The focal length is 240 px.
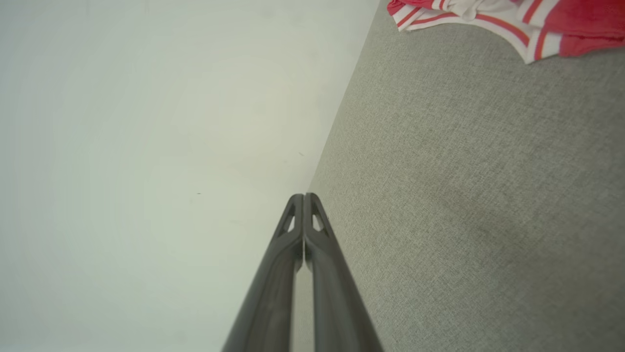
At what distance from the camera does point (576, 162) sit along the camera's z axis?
0.358 feet

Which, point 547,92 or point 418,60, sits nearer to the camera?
point 547,92

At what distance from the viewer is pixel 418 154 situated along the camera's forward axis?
8.19 inches

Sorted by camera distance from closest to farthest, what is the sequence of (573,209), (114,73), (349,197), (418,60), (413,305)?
(573,209) → (413,305) → (418,60) → (349,197) → (114,73)

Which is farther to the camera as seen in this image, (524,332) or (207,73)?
(207,73)

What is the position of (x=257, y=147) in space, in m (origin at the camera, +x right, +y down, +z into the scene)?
(-0.125, -0.101, 0.522)

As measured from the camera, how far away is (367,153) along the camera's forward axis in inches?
11.67

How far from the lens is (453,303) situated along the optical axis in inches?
6.06

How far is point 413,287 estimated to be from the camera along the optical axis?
7.25 inches

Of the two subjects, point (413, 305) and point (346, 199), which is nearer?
point (413, 305)

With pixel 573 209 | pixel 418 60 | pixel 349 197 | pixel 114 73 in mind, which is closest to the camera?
pixel 573 209

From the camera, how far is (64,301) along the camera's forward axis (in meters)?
0.564

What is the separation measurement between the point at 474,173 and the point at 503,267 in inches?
2.39

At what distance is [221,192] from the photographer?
552 mm

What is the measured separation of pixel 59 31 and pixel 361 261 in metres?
0.613

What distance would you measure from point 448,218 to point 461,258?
2.9cm

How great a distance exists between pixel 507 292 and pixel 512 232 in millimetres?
33

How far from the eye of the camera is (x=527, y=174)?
0.421 ft

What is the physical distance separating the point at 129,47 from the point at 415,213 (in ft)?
1.760

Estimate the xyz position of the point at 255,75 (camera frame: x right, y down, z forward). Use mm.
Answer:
(-115, -232, 463)

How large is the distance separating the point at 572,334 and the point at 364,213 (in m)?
0.184

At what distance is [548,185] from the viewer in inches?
4.66

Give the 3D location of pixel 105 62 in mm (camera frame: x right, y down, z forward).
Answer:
(-374, -234, 404)
